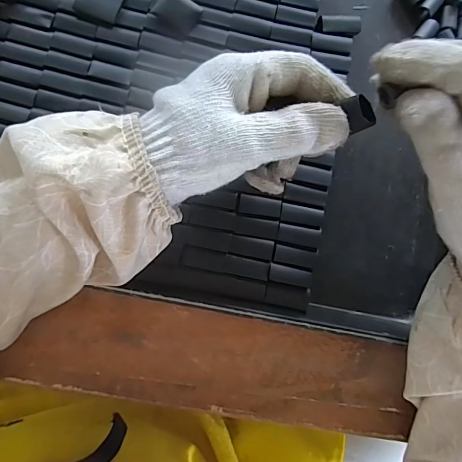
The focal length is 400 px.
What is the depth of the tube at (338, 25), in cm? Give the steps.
Endpoints: (316, 23), (361, 26)
Real span ≈ 3.6 cm
Span in pixels = √((361 - 316)² + (26 - 23)²) = 45 px
Depth = focal length · real span / span in pixels = 400 · 3.6 / 45 = 32.0 cm
